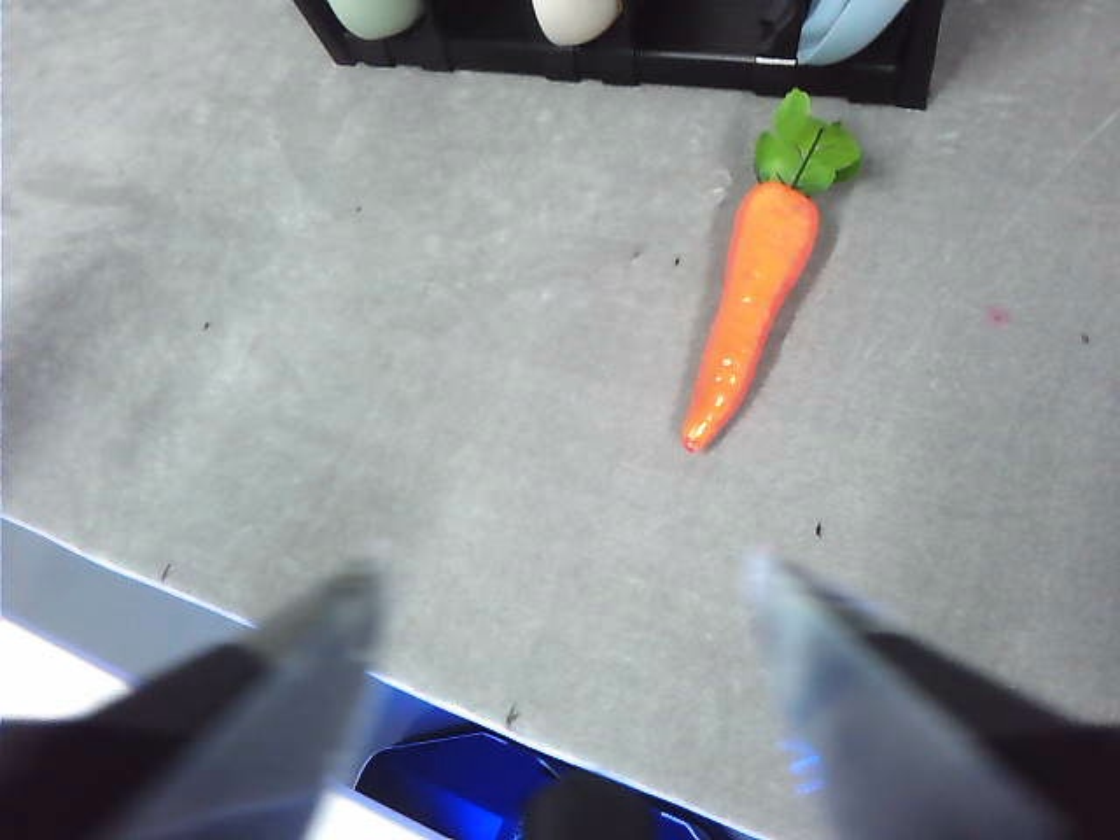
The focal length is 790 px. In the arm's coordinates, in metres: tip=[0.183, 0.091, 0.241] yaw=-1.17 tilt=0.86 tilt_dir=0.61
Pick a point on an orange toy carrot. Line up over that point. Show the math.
Orange toy carrot: pixel (807, 153)
Going straight down, the gripper lands at: (697, 721)
Error right in the image ≈ 0.073 m
Error up in the image ≈ 0.252 m
Image right, in the arm's axes = (cos(yaw), sin(yaw)) = (cos(-1.17), sin(-1.17)) = (0.390, -0.921)
Image up, in the arm's axes = (-sin(yaw), cos(yaw)) = (0.921, 0.390)
Move = error right × image right + error up × image up = 0.073 × (0.390, -0.921) + 0.252 × (0.921, 0.390) = (0.261, 0.031) m
Goal = tip + move = (0.183, 0.091) + (0.261, 0.031) = (0.444, 0.122) m
Distance to move = √(0.261² + 0.031²) = 0.263 m
Already lined up (within 0.02 m)? 0.263 ≥ 0.02, so no
